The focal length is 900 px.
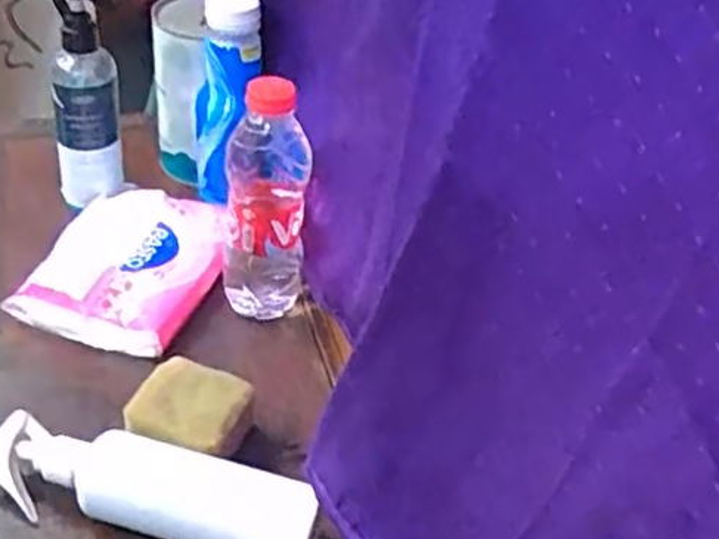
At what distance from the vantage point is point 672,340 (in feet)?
0.892

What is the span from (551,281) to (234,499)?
0.795ft

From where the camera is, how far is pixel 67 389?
0.608 metres

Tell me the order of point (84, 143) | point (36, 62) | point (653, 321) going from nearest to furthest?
point (653, 321) < point (84, 143) < point (36, 62)

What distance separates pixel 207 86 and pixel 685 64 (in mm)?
486

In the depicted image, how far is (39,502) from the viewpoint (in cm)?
51.1

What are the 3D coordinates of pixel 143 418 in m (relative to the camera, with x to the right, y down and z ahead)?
(-0.127, 0.088, 0.521)

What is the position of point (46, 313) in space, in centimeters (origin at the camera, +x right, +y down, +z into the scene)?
(-21.9, 3.1, 61.7)

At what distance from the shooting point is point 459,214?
0.363 m

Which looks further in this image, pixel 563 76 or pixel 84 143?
pixel 84 143

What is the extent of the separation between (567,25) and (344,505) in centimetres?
26.4

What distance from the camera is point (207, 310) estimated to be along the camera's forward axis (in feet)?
2.188

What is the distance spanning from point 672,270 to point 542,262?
0.073 metres

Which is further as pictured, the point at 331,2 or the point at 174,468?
the point at 331,2

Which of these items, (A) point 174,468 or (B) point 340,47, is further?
(B) point 340,47

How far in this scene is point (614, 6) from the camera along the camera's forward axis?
27.7 centimetres

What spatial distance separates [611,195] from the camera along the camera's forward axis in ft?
0.966

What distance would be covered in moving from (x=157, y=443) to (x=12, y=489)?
91 mm

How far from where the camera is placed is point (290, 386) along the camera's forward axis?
61.7 centimetres

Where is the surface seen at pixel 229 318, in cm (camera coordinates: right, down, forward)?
(-9.7, 3.6, 66.5)

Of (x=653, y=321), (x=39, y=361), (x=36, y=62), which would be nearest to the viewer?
(x=653, y=321)

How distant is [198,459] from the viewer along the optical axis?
0.500 meters

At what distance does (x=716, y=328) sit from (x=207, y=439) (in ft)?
1.094
